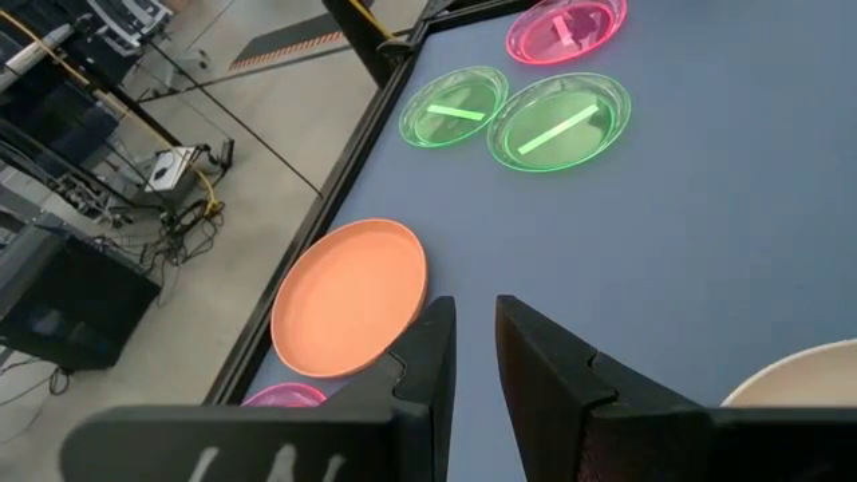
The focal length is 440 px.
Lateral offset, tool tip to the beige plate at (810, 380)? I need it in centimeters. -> That's 20.8 cm right.
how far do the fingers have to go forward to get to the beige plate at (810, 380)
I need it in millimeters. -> Roughly 111 mm ahead of the tips.
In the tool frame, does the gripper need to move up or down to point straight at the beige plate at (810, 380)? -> Go down.
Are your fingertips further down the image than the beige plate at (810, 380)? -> No.
